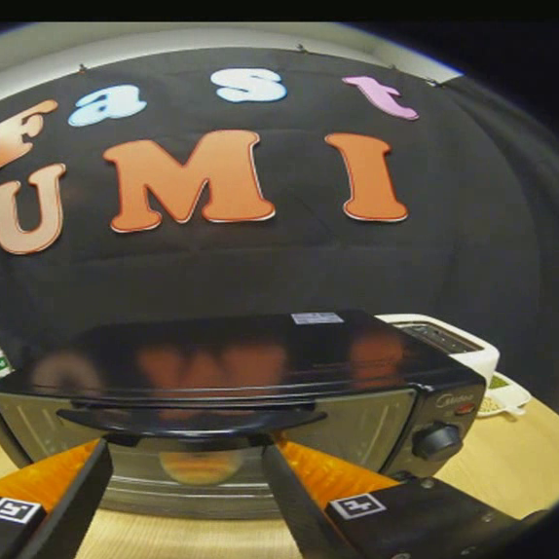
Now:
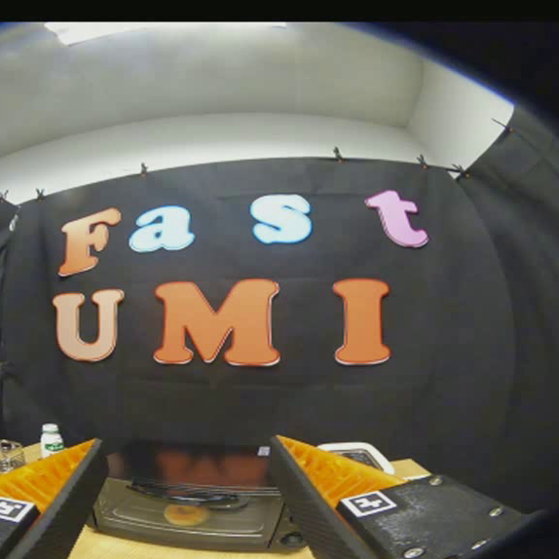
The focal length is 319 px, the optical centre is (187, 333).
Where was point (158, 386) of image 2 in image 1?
[123, 263]
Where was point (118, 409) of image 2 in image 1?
[77, 295]
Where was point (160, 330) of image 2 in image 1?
[115, 195]
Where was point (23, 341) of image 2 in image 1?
out of view
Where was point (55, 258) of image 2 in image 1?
out of view
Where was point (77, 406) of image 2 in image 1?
[32, 312]
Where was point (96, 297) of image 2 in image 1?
[34, 178]
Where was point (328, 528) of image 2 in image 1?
on the gripper
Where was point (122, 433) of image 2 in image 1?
[88, 325]
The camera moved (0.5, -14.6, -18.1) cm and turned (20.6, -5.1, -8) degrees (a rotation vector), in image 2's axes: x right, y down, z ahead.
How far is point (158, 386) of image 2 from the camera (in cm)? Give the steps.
In image 1: (123, 263)
Lens distortion: too large to triangulate
Estimated depth ≈ 101.8 cm
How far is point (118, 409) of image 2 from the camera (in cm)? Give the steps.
In image 1: (77, 295)
Lens distortion: too large to triangulate
Estimated depth ≈ 105.5 cm
